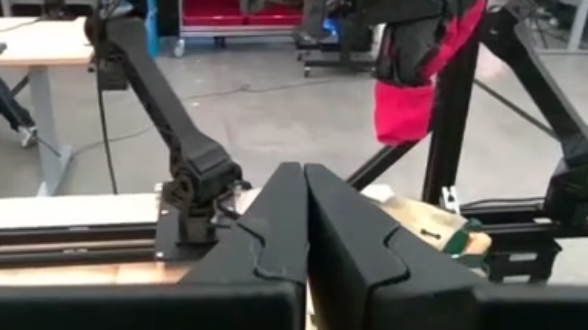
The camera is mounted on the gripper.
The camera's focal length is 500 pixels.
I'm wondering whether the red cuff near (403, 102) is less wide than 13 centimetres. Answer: Yes.
